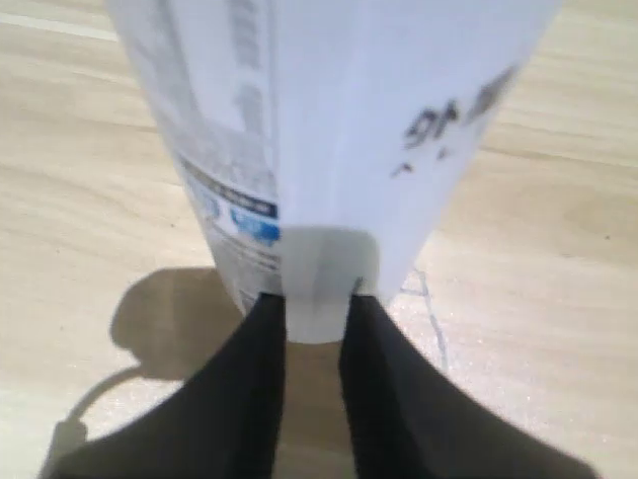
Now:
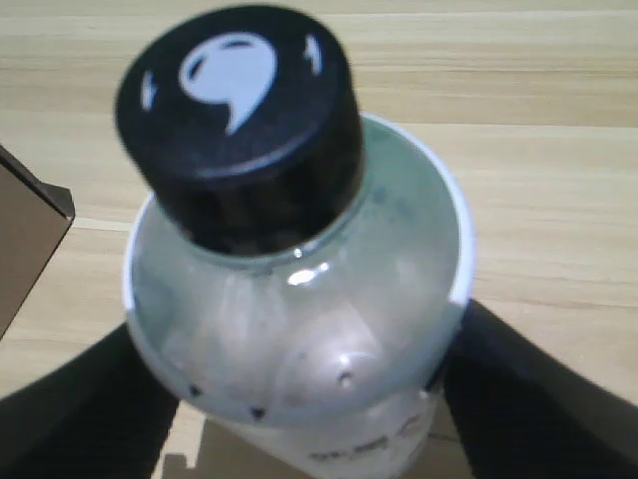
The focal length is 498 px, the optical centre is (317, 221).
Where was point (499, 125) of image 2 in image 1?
out of view
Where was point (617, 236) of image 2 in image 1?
[582, 88]
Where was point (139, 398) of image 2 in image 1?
on the gripper
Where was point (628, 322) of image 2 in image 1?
[580, 177]
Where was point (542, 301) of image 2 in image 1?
[493, 149]
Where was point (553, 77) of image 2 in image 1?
out of view
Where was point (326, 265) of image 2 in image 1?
out of view
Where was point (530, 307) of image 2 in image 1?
[479, 154]
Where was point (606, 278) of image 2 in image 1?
[563, 131]
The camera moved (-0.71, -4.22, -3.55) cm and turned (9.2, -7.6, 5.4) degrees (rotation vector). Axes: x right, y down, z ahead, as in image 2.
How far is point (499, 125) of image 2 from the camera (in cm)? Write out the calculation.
Same point in image 1: out of view, so can't triangulate
Depth ≈ 28.0 cm
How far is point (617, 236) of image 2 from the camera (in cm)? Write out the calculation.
Same point in image 1: (582, 88)
Lens distortion: small
With the camera's turn undone = (582, 88) rotated by (-9.2, 7.6, -5.4) degrees = (651, 135)
Shift in y = 135 - 236 = -101 px
Pixels from centre = 135 - 221 = -86 px
Depth = (focal length · move down - pixels from centre · move ahead) / shift = (498 · (-4.22) - (-86) · (-3.55)) / (-101) = (-2101.56 - 305.3) / (-101) = -2406.86 / (-101) = 23.8 cm
